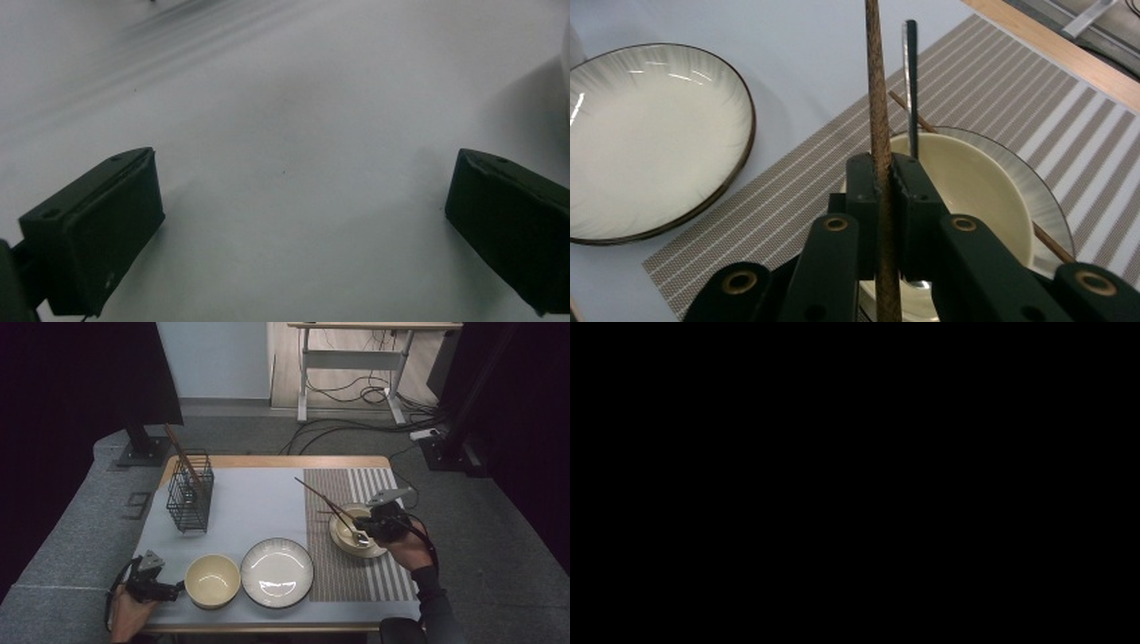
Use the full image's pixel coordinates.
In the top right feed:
| the chopstick near 875,101 depth from viewpoint | 12 cm |
| farther one between the spot at pixel 1057,107 and the spoon near 911,81 | the spot at pixel 1057,107 |
| farther of the spot at pixel 903,92 and the spot at pixel 625,229 | the spot at pixel 903,92 |
| depth to the spot at pixel 719,174 | 24 cm |
| the spot at pixel 970,86 range from camera | 32 cm |
| distance between the spot at pixel 1057,107 and the spoon near 911,81 | 22 cm |
| deeper object, the spot at pixel 642,27 vs the spot at pixel 1095,244 | the spot at pixel 642,27 |
